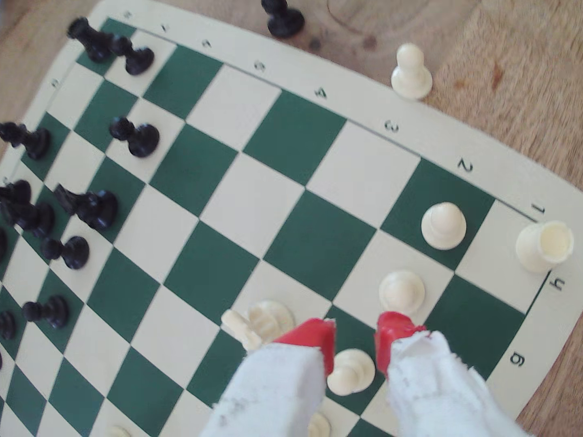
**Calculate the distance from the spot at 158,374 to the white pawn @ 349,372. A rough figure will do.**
Approximately 0.10 m

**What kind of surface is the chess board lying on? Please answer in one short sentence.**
The board is lying on a brown wooden surface.

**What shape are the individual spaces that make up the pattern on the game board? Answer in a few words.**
They are squares

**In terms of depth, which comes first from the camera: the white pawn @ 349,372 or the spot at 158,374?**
The white pawn @ 349,372

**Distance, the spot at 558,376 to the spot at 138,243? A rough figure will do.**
Approximately 0.21 m

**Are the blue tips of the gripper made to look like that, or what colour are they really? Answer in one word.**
Red

